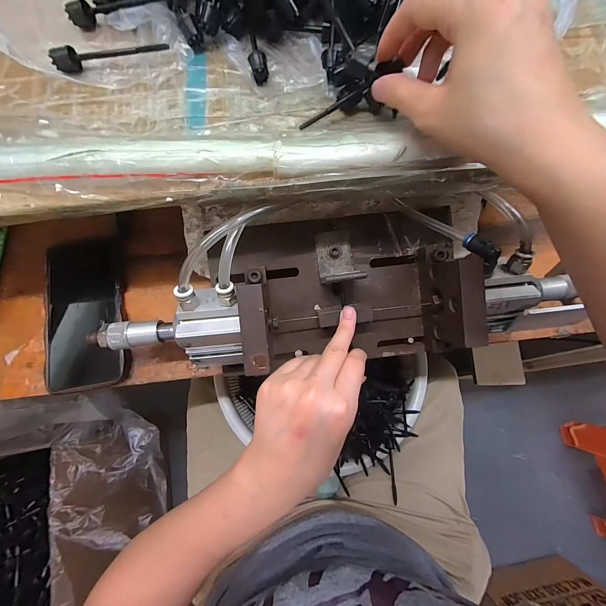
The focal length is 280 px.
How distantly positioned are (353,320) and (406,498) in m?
0.320

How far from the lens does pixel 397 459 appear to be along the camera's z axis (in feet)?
1.418

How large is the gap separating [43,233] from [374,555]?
52.1 centimetres

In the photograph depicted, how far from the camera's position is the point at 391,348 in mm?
297

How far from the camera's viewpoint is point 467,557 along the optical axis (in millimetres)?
359

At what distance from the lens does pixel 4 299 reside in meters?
0.320

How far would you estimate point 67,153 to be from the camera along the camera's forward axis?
0.192 m

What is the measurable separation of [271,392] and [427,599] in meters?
0.178

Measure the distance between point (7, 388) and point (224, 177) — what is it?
1.081ft

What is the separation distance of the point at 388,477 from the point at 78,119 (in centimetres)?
54.0

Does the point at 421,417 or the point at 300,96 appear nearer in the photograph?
the point at 300,96

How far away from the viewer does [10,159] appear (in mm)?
193

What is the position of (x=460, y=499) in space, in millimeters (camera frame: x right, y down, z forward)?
(231, 289, 417)

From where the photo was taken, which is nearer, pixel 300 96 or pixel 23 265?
pixel 300 96

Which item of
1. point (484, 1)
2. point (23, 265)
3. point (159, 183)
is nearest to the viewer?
point (484, 1)

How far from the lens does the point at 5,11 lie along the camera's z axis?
0.750ft

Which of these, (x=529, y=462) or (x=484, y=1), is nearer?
(x=484, y=1)

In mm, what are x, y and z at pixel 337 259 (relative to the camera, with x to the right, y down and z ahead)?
(34, -43, 281)

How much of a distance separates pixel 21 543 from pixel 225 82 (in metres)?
0.872

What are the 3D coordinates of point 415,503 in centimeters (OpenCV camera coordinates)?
(15.7, 28.1, 39.8)

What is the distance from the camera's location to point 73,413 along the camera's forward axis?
1.787 feet

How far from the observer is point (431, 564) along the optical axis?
0.339 metres

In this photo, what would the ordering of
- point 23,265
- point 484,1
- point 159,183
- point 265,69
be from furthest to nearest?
point 23,265
point 265,69
point 159,183
point 484,1
